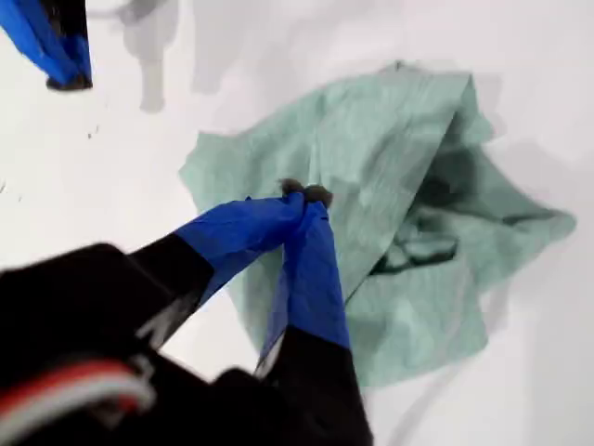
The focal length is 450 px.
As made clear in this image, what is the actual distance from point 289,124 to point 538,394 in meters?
0.201

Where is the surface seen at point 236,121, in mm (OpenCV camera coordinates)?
(-37, -66, 294)

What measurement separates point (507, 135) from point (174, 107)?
0.676ft

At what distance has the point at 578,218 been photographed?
24.6 centimetres

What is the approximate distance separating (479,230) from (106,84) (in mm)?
260

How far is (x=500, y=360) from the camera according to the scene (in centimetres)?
25.1

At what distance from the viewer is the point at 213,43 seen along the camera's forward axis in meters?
0.299

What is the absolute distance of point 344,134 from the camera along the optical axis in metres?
0.245

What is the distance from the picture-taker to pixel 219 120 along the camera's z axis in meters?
0.296

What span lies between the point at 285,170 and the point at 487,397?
0.553ft

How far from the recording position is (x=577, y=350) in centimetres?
24.3

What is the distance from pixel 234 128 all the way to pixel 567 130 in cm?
19.2

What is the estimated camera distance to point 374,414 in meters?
0.266

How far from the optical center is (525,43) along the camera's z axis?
25.5cm

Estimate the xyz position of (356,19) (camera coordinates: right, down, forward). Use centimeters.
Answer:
(3.8, -12.3, 27.7)

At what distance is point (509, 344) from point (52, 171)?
317 millimetres

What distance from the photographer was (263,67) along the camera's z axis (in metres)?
0.291

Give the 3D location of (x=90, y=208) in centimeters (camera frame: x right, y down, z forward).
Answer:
(-14.2, -1.0, 31.9)
